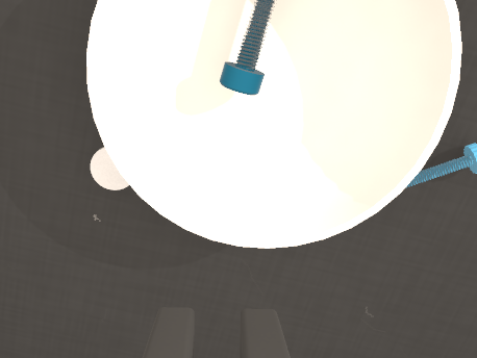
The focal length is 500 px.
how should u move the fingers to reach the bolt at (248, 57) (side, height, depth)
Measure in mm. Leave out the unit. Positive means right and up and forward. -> 10, 44, 100
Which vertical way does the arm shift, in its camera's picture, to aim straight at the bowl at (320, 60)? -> up
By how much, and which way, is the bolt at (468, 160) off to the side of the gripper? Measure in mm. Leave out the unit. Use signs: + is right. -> 99
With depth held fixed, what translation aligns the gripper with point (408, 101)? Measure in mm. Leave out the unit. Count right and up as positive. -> 68, 30
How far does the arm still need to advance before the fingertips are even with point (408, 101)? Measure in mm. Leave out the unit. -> 97
